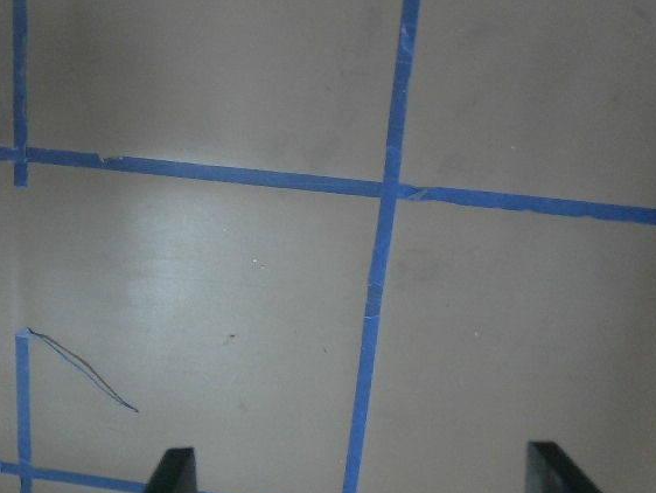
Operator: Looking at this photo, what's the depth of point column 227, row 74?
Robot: 13.4 in.
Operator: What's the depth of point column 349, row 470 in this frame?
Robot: 15.2 in.
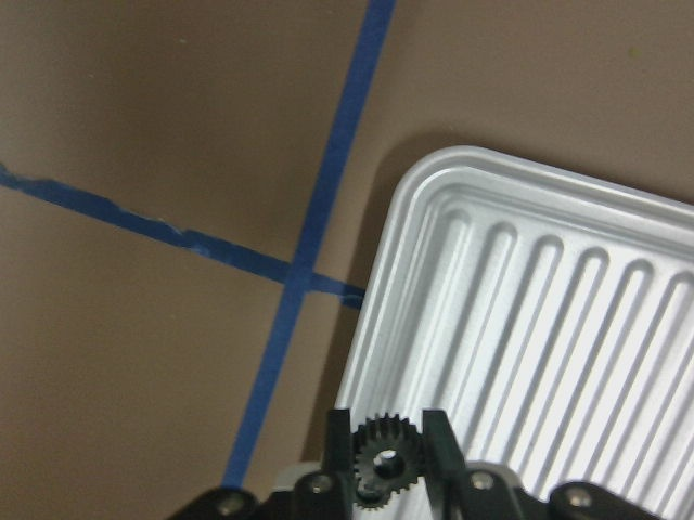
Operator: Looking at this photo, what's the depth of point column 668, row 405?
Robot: 9.0 in.
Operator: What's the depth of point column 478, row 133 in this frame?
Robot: 8.0 in.
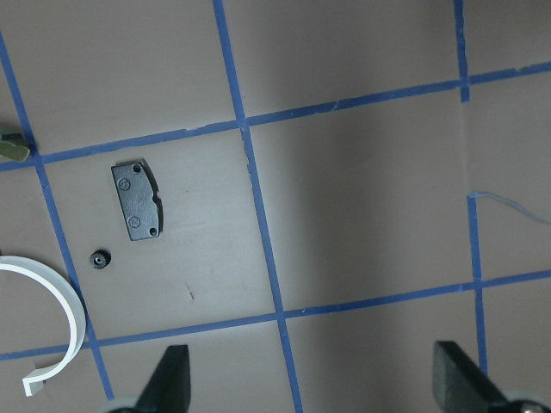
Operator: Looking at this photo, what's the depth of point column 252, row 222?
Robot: 18.3 in.
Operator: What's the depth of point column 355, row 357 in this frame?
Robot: 19.8 in.
